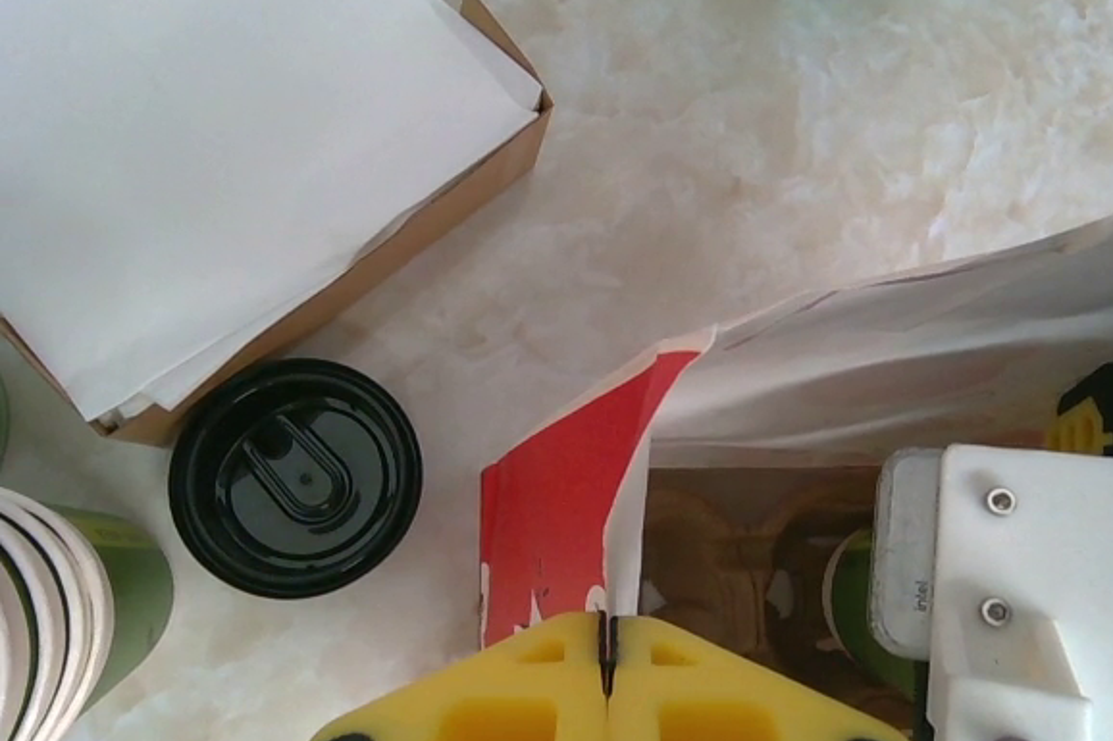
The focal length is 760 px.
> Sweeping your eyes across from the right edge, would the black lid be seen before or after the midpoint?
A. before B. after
B
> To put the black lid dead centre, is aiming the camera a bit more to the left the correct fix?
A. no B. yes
B
